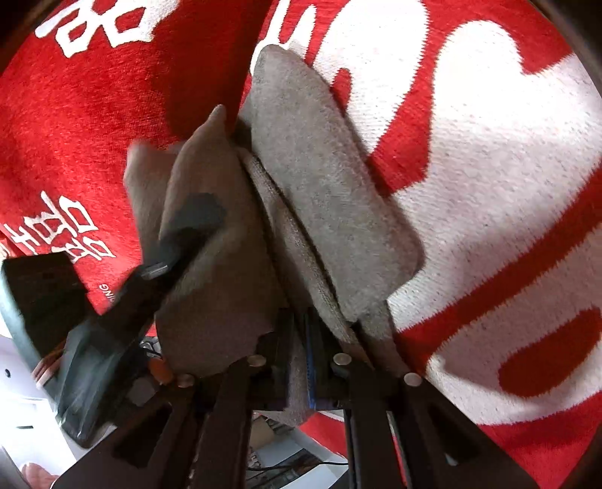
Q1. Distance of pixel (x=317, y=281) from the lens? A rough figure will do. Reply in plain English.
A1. It's about 5 in away.

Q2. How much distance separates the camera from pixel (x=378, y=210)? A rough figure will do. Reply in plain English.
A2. Estimated at 4 in.

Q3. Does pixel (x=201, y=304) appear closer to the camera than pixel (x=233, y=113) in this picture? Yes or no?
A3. yes

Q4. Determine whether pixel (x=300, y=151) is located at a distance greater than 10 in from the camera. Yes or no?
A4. no

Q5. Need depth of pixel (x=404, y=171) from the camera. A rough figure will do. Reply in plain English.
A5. That's 3 in.

